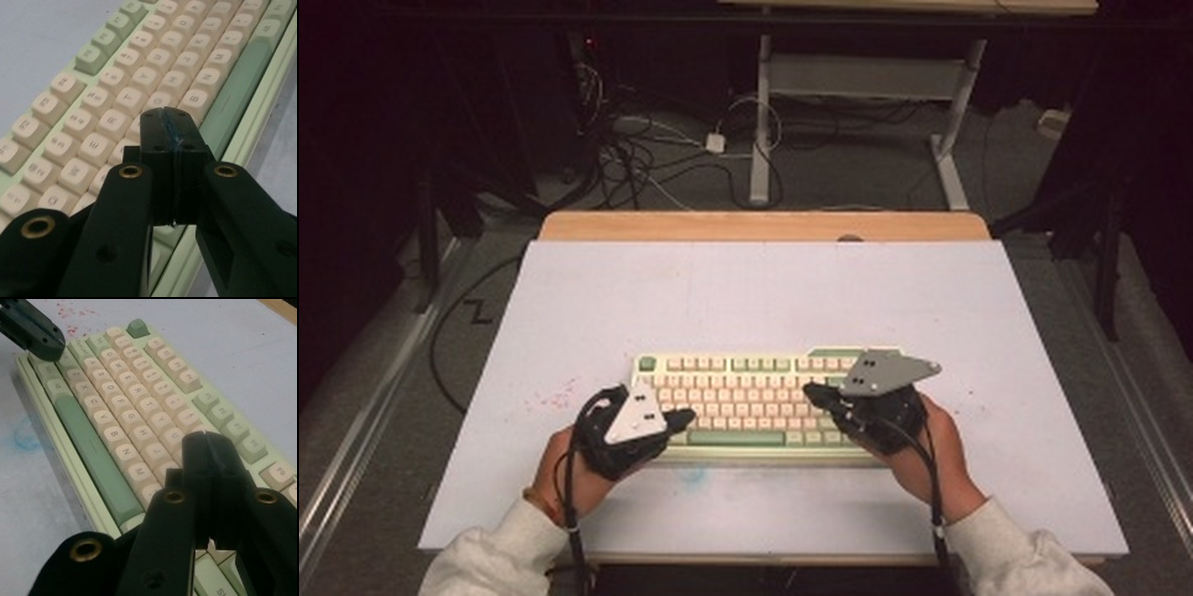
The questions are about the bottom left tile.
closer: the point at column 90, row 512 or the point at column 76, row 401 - The point at column 90, row 512.
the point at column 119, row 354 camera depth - 26.8 cm.
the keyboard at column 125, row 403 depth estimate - 22.3 cm.
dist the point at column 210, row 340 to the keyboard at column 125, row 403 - 19.3 cm.
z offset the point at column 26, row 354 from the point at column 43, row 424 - 4.0 cm.
